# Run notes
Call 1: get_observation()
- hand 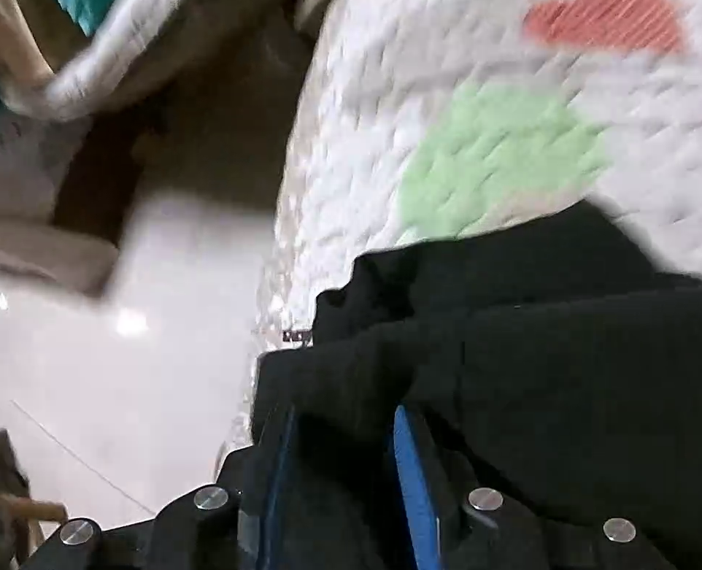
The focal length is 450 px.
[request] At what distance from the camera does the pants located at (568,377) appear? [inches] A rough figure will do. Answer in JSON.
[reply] {"result_in": 4}
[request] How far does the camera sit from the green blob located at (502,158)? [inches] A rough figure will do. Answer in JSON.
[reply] {"result_in": 8}
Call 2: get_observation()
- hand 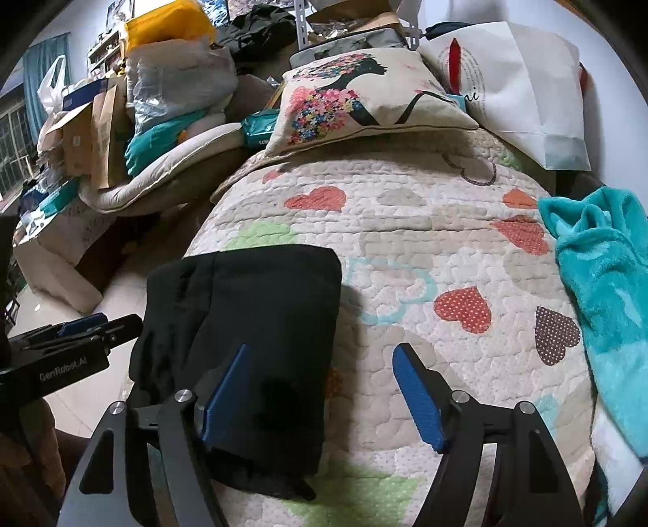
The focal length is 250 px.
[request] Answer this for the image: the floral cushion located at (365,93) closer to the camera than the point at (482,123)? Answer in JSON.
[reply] {"result": true}
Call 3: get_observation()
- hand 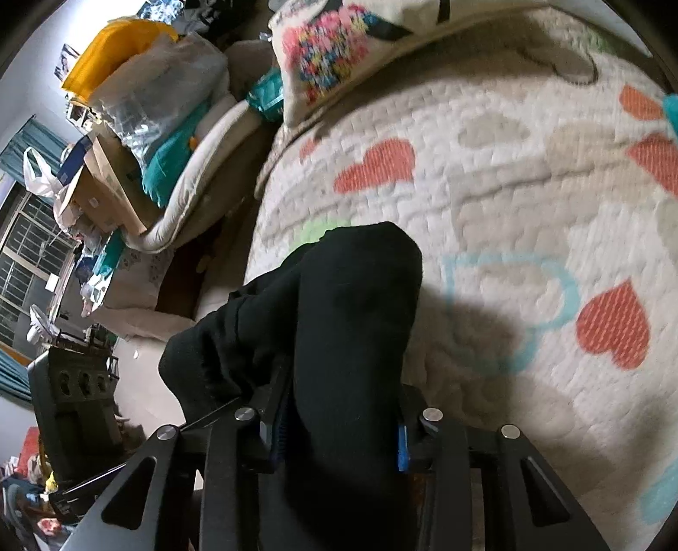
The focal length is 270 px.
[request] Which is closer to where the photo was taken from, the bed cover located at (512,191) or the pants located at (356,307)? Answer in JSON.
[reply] {"result": "pants"}
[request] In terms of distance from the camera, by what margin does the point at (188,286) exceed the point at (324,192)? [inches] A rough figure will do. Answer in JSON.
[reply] {"result_in": 31}
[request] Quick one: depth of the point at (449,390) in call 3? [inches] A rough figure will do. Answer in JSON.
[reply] {"result_in": 6}
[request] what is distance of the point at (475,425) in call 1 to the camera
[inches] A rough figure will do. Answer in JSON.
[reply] {"result_in": 4}
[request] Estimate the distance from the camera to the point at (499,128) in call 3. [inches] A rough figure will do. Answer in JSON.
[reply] {"result_in": 8}
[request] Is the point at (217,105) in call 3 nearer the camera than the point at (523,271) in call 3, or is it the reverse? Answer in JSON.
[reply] {"result": "point at (523,271) in call 3"}
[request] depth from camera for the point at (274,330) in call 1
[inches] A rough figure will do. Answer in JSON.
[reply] {"result_in": 10}
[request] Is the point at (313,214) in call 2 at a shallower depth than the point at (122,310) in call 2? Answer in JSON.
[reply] {"result": true}
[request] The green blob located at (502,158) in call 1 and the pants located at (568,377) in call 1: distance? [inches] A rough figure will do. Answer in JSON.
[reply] {"result_in": 5}
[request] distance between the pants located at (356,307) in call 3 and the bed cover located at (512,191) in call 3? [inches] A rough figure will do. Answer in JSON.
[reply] {"result_in": 7}
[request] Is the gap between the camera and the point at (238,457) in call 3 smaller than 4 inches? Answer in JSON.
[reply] {"result": true}
